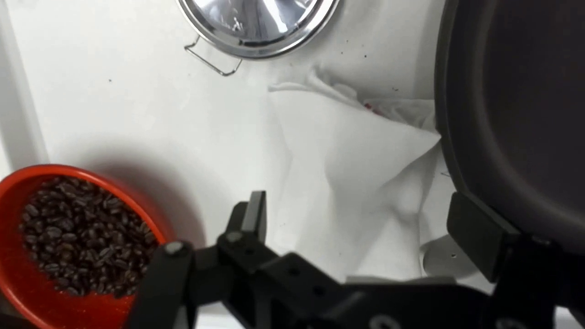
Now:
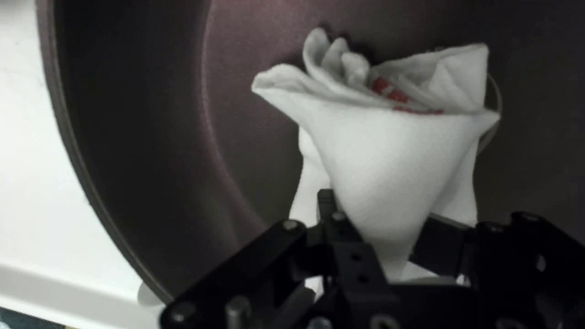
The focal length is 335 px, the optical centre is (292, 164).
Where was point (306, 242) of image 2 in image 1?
on the gripper
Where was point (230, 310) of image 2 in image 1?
on the gripper
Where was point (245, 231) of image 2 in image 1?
[521, 200]
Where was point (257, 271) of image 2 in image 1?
on the gripper
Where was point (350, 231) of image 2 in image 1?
on the gripper
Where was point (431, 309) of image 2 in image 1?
on the gripper
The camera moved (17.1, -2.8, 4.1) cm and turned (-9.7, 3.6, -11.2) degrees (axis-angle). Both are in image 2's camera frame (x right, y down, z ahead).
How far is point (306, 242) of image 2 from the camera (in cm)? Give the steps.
Same point in image 1: it moves with the camera, so can't triangulate
Depth by eye ≈ 11.9 cm
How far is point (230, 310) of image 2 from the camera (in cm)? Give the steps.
Same point in image 1: it moves with the camera, so can't triangulate
Depth by eye ≈ 8.3 cm
